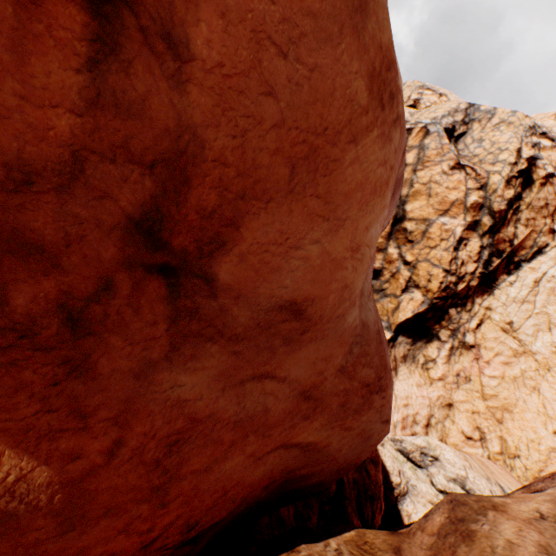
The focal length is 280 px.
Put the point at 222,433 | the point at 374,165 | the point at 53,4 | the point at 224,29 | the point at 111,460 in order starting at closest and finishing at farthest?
the point at 53,4 → the point at 224,29 → the point at 111,460 → the point at 374,165 → the point at 222,433

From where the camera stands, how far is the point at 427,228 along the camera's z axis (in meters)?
19.5

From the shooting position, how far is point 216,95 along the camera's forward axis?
5.53 ft

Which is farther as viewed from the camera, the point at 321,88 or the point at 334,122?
the point at 334,122

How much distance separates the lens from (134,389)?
6.97 feet

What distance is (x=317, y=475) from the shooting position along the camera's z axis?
482cm

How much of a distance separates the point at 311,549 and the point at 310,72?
5224 millimetres

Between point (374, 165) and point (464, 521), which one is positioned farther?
point (464, 521)

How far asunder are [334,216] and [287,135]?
888mm

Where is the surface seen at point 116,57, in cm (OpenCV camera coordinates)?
(-82, -112, 141)

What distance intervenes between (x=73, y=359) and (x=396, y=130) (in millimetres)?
3492

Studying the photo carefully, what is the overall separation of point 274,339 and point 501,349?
23.2m

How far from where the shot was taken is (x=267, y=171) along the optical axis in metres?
2.09

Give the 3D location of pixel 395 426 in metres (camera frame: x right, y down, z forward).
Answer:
(7.46, 9.45, 17.62)

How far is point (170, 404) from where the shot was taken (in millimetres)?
2330

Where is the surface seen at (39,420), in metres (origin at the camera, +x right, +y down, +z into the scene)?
(-1.54, 0.92, 1.80)

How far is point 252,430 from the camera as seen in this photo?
3.14m

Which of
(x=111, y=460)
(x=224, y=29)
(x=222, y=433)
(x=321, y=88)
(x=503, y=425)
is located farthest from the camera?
(x=503, y=425)

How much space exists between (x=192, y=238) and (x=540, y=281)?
26.1m

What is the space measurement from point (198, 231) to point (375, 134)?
5.81 feet

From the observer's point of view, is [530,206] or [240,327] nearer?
[240,327]

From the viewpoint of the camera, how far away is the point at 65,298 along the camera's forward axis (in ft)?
5.68

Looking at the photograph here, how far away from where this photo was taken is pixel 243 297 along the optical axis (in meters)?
2.61
